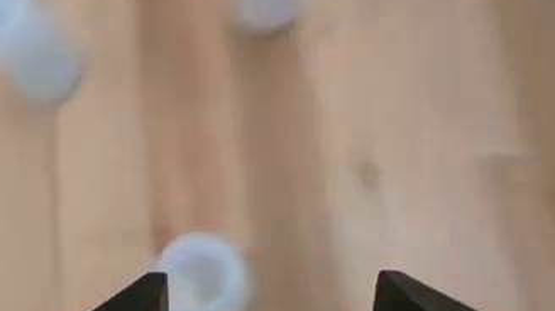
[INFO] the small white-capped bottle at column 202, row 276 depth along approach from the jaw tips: 12.3 cm.
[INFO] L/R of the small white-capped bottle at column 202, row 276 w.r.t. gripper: Left.
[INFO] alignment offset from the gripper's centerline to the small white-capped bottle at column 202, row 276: Left: 1.9 cm; down: 6.1 cm.
